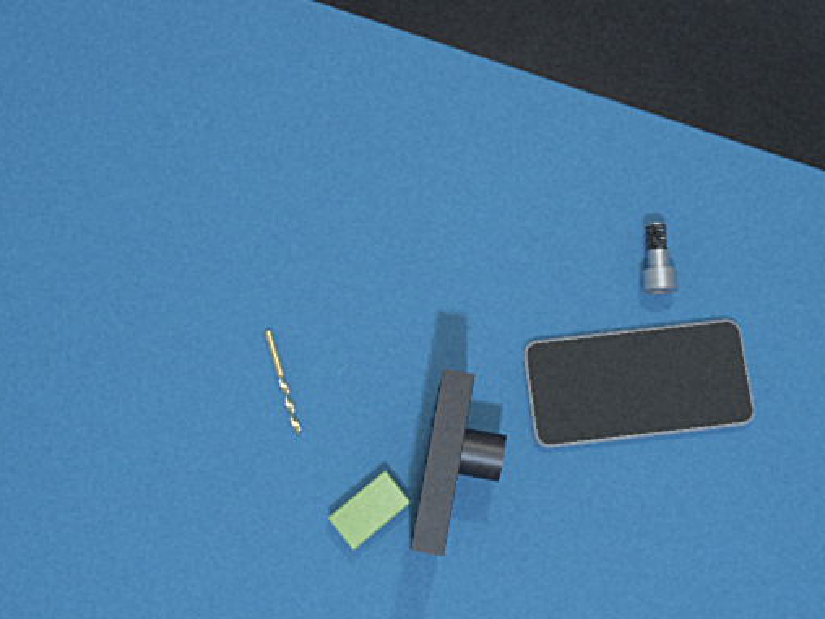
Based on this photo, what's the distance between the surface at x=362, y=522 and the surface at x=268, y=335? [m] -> 0.15 metres
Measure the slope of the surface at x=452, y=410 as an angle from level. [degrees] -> 0 deg
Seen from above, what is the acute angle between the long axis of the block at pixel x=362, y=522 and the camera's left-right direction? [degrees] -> 39 deg
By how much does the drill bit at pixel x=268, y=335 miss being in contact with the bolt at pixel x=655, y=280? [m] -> 0.26 metres
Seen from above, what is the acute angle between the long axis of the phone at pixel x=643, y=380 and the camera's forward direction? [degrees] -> 81 deg
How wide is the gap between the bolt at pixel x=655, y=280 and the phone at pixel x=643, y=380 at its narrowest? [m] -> 0.02 metres
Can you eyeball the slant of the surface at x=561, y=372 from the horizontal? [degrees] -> 0 deg
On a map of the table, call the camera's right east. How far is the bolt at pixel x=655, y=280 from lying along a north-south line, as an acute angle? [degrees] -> 4 deg
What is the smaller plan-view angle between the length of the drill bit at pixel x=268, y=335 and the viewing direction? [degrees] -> 20 deg
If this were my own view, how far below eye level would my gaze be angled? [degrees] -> 80 deg
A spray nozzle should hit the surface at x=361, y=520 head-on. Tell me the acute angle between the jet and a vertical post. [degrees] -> 0 deg
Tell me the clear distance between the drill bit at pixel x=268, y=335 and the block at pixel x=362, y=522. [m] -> 0.06 metres
